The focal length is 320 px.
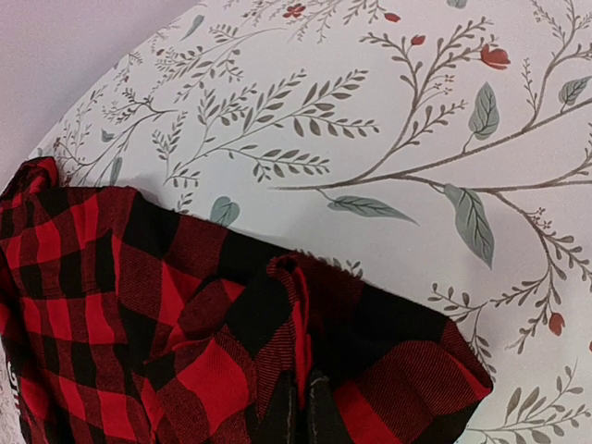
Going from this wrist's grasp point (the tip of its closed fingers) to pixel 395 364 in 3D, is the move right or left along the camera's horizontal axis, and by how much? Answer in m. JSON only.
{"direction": "right", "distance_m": 0.036}

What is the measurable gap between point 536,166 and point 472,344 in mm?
85

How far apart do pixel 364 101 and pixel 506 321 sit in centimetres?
12.4

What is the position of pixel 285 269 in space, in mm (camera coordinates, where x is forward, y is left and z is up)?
(118, 5, -19)

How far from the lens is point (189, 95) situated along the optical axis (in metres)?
0.199

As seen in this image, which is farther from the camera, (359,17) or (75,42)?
(75,42)

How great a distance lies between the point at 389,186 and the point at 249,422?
4.72 inches

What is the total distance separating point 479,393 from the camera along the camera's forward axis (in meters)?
0.095

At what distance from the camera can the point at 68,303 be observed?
0.727 ft

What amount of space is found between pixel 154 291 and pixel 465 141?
0.188 meters

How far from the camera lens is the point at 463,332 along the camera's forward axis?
11.7 centimetres

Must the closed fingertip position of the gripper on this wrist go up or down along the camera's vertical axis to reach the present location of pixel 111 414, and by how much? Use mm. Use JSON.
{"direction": "down", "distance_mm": 101}

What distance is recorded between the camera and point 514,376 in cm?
10.4

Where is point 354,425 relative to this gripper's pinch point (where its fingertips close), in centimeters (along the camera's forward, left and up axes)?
(1.1, -2.1, -2.8)

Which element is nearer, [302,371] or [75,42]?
[302,371]

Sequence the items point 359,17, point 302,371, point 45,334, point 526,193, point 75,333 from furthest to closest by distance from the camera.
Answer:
point 45,334 → point 75,333 → point 359,17 → point 526,193 → point 302,371

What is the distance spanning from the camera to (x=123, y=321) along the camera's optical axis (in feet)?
0.595

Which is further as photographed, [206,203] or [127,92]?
[127,92]

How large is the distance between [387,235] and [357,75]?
8.5 centimetres

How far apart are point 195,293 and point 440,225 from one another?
5.03 inches

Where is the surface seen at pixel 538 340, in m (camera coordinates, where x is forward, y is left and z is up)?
(0.102, -0.105, -0.052)

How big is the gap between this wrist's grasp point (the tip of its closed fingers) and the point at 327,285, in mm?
53

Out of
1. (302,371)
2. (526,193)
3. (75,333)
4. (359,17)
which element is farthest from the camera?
(75,333)

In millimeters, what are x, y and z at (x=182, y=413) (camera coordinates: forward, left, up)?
(133, 59, -99)

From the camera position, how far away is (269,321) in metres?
0.111

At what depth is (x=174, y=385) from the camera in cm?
13.7

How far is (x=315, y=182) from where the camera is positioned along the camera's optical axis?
15.3 centimetres
